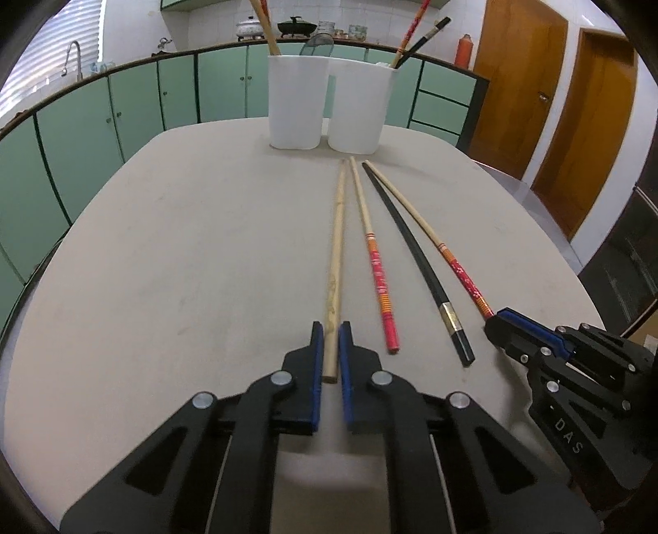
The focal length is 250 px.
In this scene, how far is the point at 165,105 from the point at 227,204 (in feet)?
5.83

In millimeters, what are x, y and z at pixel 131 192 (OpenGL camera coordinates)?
(-218, 85, -203)

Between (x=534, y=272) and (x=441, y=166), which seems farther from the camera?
(x=441, y=166)

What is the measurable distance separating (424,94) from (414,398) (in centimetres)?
174.8

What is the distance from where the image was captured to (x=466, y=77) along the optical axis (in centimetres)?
107.1

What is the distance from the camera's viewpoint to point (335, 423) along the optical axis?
0.10 metres

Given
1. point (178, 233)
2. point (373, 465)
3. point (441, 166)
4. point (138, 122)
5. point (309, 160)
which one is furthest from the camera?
point (138, 122)

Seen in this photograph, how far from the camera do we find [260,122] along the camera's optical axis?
0.36 meters

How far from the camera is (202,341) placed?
113 millimetres

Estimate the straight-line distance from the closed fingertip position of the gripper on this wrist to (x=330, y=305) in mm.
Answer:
16

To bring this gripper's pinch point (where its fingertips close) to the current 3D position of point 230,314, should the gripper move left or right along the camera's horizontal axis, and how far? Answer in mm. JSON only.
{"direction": "left", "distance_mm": 53}

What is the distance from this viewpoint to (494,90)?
1.40m

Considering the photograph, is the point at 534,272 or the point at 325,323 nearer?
the point at 325,323

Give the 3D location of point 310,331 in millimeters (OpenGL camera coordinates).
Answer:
(-10, -31, -126)

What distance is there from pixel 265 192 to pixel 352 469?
20.9 centimetres

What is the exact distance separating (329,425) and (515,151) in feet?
8.83

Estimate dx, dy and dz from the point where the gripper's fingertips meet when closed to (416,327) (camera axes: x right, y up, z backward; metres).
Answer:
(0.048, 0.003, -0.002)

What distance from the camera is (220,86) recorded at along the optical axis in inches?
54.47

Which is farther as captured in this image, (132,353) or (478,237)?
(478,237)

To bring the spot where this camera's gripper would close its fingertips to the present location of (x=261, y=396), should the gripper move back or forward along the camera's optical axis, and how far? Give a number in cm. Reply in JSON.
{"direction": "back", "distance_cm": 6.2}

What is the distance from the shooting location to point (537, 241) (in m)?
0.22

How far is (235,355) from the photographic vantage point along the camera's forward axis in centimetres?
11.1

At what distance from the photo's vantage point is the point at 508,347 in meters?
0.11

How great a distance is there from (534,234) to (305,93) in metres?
0.31

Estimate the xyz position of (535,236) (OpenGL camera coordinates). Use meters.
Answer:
(0.241, 0.039, -0.224)

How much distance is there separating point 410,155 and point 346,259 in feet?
0.78

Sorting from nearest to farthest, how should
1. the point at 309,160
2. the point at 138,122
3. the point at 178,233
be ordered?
the point at 178,233, the point at 309,160, the point at 138,122
